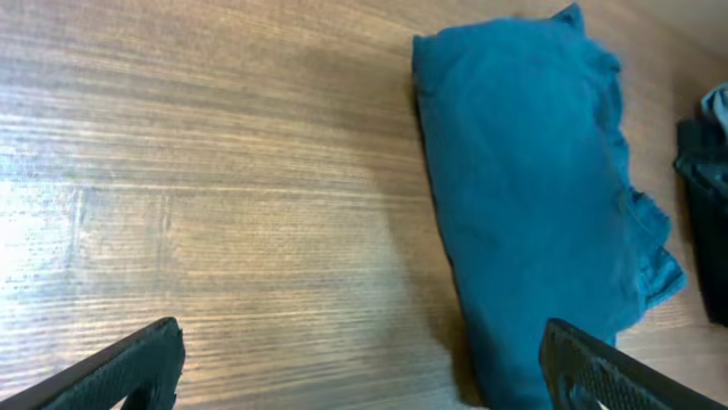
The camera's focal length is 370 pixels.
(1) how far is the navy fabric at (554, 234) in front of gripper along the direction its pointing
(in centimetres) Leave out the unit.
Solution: 13.4
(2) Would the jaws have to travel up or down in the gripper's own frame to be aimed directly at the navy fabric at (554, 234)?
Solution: down
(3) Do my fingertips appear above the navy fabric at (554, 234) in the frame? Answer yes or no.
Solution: No.
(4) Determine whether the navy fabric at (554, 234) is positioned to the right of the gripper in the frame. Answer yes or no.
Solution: Yes.
